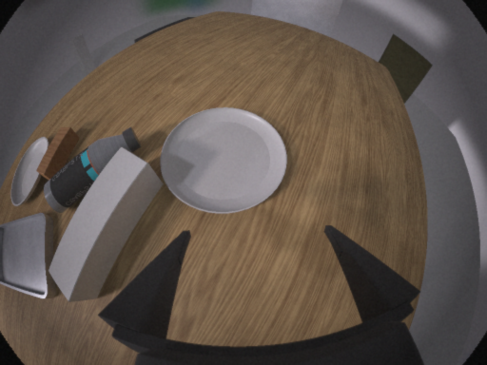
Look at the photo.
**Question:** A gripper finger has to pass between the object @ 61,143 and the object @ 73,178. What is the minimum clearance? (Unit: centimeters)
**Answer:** 4 centimeters.

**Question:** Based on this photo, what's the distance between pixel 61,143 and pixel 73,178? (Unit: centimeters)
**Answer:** 12 centimeters.

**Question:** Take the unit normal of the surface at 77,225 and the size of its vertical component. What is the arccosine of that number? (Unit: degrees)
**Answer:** 0°.

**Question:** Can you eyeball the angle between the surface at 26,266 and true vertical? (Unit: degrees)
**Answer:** 90°.

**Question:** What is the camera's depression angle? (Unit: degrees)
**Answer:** 64°.

